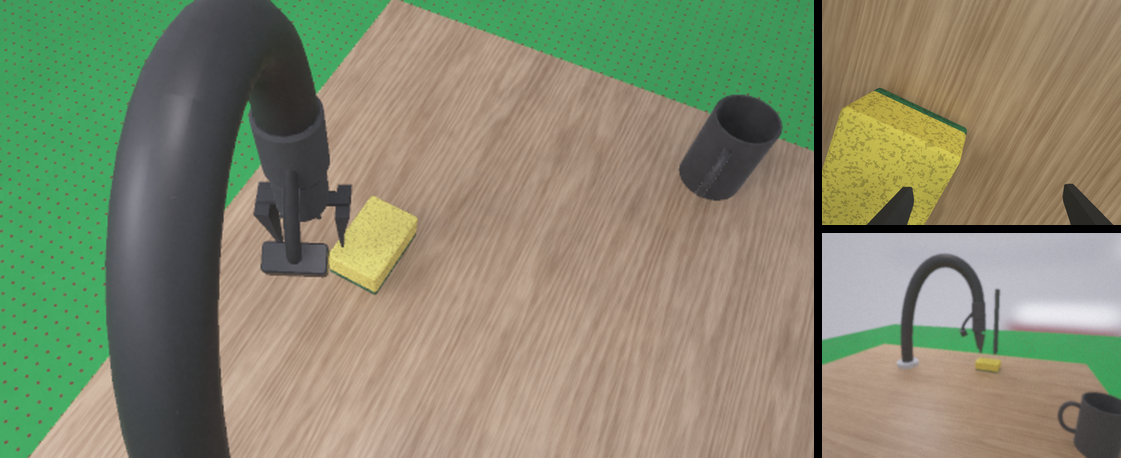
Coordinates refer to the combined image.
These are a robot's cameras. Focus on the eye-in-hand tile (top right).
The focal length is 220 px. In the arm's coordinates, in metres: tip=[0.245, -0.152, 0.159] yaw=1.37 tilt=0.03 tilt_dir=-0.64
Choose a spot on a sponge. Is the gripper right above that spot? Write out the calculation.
Sponge: at (885, 160)
Spot straight below the gripper: (989, 128)
Error right in the image ≈ -0.053 m
Error up in the image ≈ -0.001 m
Image right, in the arm's axes = (cos(yaw), sin(yaw)) = (cos(1.37), sin(1.37)) = (0.199, 0.980)
Image up, in the arm's axes = (-sin(yaw), cos(yaw)) = (-0.980, 0.199)
Move = error right * image right + error up * image up = -0.053 * (0.199, 0.980) + (-0.001) * (-0.980, 0.199) = (-0.010, -0.052) m
New position = tip + move = (0.245, -0.152) + (-0.010, -0.052) = (0.235, -0.204) m
Distance to move = sqrt((-0.010)^2 + (-0.052)^2) = 0.053 m
Lined up (within 0.02 m)? 0.053 >= 0.02, so no
